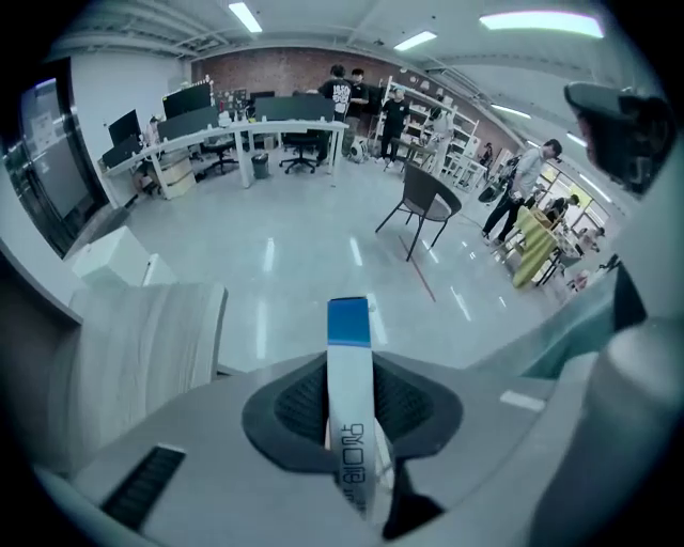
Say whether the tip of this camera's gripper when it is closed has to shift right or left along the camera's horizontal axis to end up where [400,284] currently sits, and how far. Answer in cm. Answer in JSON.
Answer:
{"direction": "right", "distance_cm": 40.6}

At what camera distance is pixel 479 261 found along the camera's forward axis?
62.76 inches

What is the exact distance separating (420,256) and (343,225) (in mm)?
780

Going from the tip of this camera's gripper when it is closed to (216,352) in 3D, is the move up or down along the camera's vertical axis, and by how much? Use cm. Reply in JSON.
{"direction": "down", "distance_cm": 2.8}

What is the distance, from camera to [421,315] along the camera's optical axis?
3.430 feet

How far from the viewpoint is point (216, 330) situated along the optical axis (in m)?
0.14

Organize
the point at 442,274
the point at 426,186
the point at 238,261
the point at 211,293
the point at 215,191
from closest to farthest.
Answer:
the point at 211,293 < the point at 426,186 < the point at 238,261 < the point at 442,274 < the point at 215,191

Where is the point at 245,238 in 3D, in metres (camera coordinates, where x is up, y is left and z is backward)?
(0.287, 0.834, -1.207)

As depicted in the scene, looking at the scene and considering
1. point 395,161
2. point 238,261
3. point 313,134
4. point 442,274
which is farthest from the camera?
point 395,161

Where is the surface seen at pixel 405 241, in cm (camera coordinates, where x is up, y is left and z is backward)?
(30.6, -59.1, -151.6)

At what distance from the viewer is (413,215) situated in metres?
1.90

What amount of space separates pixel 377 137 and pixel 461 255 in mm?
3773

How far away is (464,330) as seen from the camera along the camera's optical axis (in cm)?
101.3

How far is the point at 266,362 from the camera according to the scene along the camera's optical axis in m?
0.73

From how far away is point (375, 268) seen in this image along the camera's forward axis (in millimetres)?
1236

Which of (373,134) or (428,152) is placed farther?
(373,134)

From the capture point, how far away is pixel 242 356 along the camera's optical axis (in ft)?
2.34

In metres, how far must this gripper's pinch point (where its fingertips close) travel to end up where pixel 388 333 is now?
0.92

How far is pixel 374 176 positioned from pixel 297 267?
2.33m

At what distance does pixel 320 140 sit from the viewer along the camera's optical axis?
192.4 centimetres

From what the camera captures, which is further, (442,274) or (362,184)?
(362,184)

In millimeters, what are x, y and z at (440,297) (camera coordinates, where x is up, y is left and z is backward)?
(-195, -758, -1168)

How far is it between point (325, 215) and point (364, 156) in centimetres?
249.1

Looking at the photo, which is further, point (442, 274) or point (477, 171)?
point (477, 171)

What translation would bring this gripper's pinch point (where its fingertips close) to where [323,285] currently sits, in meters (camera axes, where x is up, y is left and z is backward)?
(-0.032, 0.155, -0.958)

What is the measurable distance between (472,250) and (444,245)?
1.624 ft

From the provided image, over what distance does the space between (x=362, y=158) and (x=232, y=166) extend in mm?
2503
